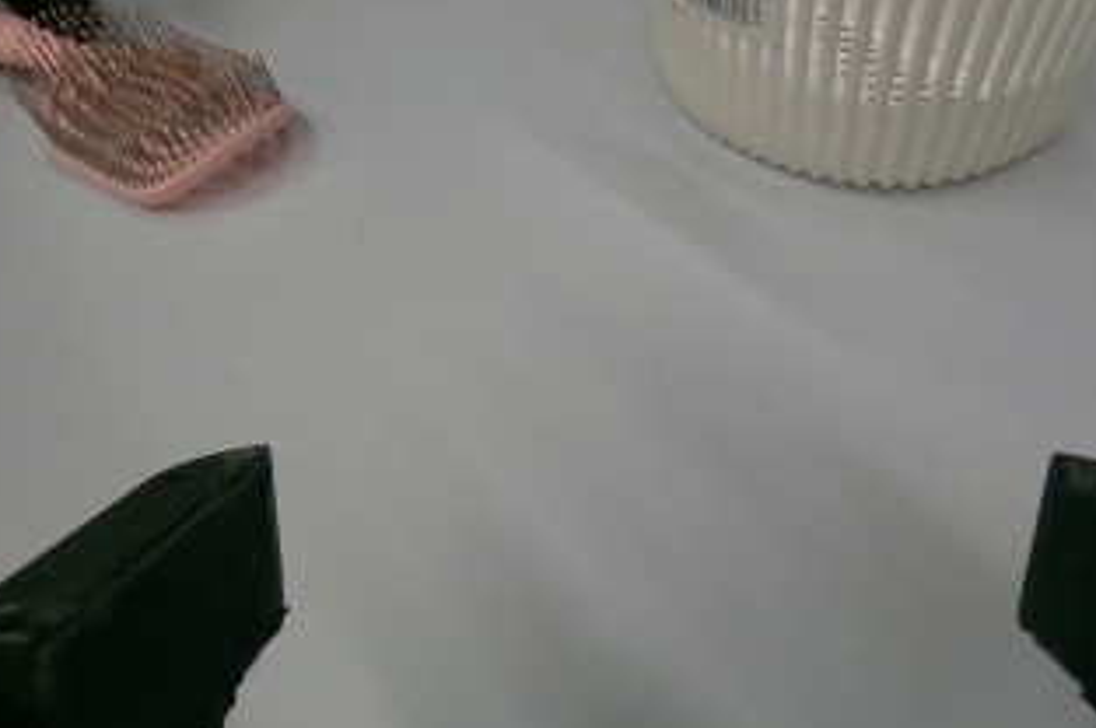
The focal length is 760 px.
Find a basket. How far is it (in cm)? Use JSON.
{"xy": [887, 89], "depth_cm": 21.4}
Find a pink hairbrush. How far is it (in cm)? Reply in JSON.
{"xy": [148, 103], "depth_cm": 30.0}
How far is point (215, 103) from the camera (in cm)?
29.4
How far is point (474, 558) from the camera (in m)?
0.179
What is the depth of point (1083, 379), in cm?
18.9
